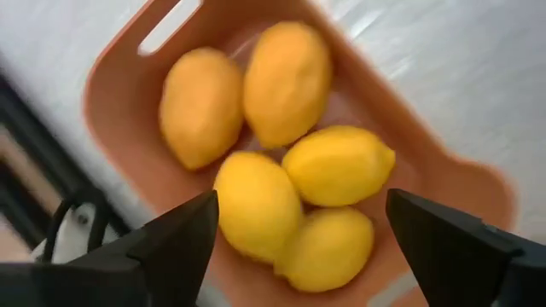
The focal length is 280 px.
Prompt: how much do we shift the wrist sideways to center the fingers on the orange-brown tray located at (x=478, y=184)
Response: For the orange-brown tray located at (x=478, y=184): 9.2 centimeters to the right.

Prompt: How far away along the pointing direction is the orange-brown tray located at (x=478, y=184) from the gripper fingertips?
Response: 2.9 centimeters.

